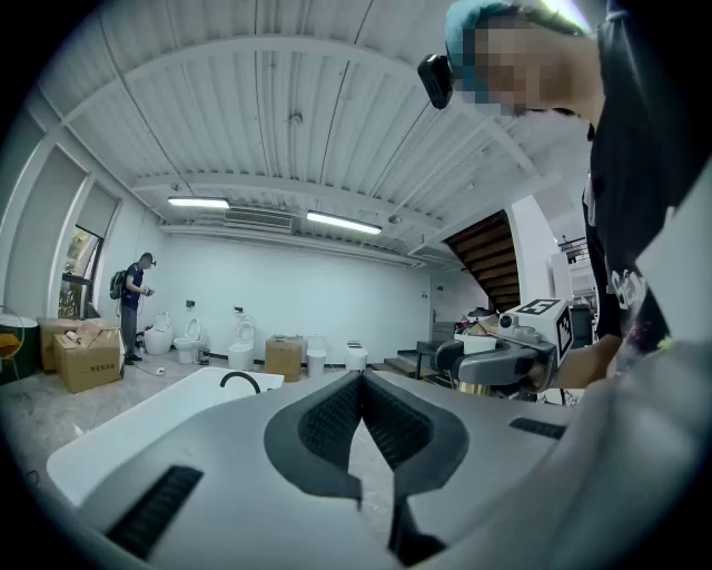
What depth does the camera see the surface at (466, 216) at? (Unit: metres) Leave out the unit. 2.110
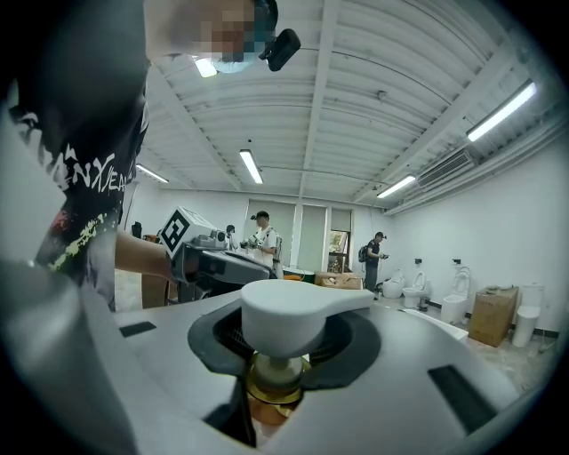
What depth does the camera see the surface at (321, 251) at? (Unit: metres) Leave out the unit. 4.142
